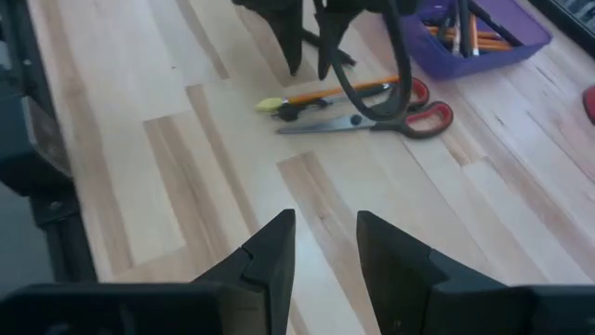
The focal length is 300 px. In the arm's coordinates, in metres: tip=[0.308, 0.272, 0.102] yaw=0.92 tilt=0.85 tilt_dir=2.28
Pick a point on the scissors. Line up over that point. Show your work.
Scissors: pixel (422, 111)
Where the gripper would land: (274, 270)
Offset right in the image ≈ 0.150 m
Offset up in the image ≈ 0.167 m
Image right, in the arm's axes = (cos(yaw), sin(yaw)) = (cos(0.92), sin(0.92)) = (0.606, 0.796)
Image up, in the arm's axes = (-sin(yaw), cos(yaw)) = (-0.796, 0.606)
Move = offset right * image right + offset up * image up = 0.150 * (0.606, 0.796) + 0.167 * (-0.796, 0.606) = (-0.042, 0.221) m
New position = tip + move = (0.308, 0.272) + (-0.042, 0.221) = (0.266, 0.493) m
Distance to move = sqrt((-0.042)^2 + 0.221^2) = 0.225 m
Already lined up (within 0.02 m)? 0.225 >= 0.02, so no
